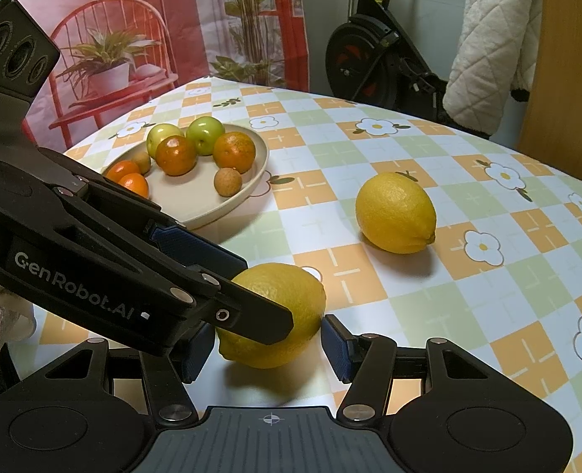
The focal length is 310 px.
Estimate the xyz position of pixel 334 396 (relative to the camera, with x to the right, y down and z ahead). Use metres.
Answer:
(0.026, 0.092, 0.163)

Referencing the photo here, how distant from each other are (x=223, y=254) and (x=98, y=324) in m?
0.111

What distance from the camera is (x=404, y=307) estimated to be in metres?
0.205

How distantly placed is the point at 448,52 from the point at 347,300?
4.646 ft

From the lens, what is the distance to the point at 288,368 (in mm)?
179

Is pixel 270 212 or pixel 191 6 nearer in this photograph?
pixel 270 212

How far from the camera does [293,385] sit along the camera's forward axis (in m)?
0.171

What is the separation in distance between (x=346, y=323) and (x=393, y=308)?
1.42 inches

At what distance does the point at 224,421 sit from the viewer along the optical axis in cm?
5.4

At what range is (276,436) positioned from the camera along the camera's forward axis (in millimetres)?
50

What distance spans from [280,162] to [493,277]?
247 millimetres

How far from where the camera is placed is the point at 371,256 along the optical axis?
9.49 inches

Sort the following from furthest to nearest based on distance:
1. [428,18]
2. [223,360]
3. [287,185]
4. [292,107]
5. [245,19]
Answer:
[428,18] > [245,19] > [292,107] > [287,185] > [223,360]

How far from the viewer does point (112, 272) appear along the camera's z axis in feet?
0.229

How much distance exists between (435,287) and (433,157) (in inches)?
7.67

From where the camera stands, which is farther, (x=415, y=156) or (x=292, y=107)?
(x=292, y=107)

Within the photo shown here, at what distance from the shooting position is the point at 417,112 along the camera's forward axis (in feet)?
3.559

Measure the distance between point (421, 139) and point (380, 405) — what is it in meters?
0.387

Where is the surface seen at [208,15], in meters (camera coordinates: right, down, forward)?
(-0.270, -0.773, 0.861)

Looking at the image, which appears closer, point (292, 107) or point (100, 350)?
point (100, 350)

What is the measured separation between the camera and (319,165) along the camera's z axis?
1.107 feet

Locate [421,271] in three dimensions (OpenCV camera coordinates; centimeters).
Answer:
(10.2, 2.6, 22.7)

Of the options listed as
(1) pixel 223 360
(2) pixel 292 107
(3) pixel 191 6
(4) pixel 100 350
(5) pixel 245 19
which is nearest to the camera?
(4) pixel 100 350
